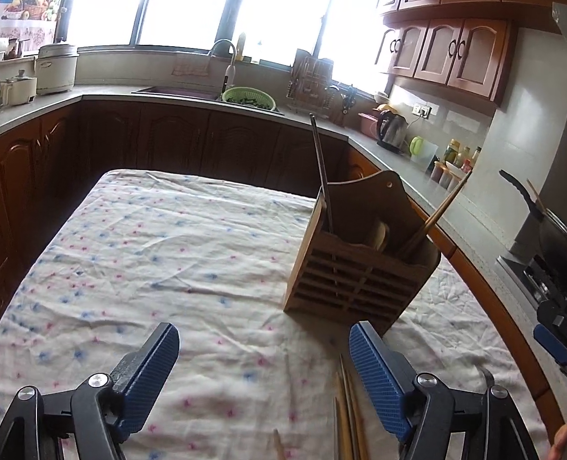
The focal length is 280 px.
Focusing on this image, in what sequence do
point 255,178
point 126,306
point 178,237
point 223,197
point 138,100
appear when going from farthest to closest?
point 255,178 → point 138,100 → point 223,197 → point 178,237 → point 126,306

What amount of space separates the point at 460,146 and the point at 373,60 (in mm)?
943

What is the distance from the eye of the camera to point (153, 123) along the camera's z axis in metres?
1.195

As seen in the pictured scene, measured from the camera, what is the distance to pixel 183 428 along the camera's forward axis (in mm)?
172

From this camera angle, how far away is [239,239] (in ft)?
1.366

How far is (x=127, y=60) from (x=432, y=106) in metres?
2.034

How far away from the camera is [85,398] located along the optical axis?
52 mm

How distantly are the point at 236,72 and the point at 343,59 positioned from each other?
850 millimetres

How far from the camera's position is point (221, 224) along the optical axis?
0.437m

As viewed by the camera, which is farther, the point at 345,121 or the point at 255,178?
the point at 345,121

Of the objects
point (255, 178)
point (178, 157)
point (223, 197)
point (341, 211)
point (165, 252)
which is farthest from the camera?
point (255, 178)

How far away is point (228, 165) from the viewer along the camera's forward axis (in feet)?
4.575

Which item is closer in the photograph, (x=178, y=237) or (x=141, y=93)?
(x=178, y=237)

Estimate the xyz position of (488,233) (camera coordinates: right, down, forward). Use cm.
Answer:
(72.8, -0.6, 78.5)

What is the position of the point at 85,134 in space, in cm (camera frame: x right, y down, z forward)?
(-102.7, -53.4, 112.8)

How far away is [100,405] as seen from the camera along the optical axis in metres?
0.053

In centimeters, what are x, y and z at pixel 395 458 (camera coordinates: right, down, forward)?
(11.7, 22.0, 18.6)

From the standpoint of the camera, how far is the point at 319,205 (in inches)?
11.37

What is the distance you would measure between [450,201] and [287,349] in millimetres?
261

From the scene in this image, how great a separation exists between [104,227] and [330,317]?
0.340m

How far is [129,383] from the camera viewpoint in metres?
0.064

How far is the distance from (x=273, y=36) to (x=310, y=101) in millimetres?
639

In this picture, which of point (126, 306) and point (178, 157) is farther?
point (178, 157)
